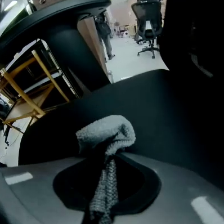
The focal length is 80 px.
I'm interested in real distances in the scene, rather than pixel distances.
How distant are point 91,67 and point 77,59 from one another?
3.1 cm

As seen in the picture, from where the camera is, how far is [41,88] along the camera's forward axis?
1.759 feet

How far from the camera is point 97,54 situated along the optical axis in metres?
0.503

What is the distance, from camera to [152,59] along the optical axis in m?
1.558

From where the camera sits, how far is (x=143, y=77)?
0.183m

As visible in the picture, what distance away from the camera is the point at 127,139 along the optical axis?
101 millimetres

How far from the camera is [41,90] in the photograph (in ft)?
1.749

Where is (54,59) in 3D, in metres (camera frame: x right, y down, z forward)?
(-0.403, -0.360, 0.463)

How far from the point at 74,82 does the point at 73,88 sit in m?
0.049

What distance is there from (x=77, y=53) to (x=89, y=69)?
0.041 m

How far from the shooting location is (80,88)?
27.75 inches

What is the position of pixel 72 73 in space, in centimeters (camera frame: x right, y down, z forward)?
(-30.1, -29.0, 58.1)

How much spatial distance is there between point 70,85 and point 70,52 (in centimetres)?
58.0

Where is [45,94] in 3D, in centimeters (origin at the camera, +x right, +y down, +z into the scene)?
(-42.7, -11.0, 45.3)

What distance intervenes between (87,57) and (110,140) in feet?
0.512

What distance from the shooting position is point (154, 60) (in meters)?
1.514

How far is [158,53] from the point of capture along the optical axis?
5.570ft
